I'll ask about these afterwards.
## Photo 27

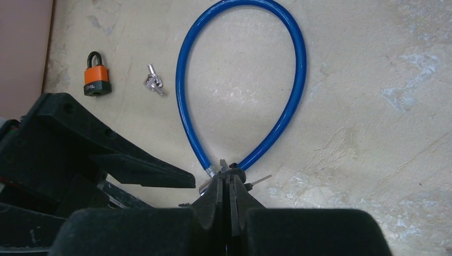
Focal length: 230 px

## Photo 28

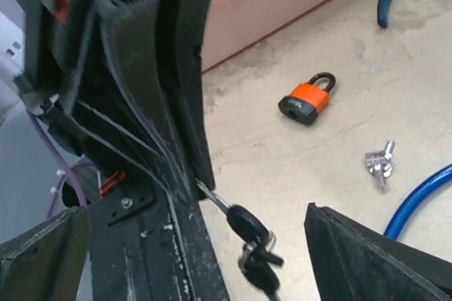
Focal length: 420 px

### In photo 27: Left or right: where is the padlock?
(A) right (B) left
(B) left

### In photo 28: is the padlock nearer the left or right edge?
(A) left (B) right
(B) right

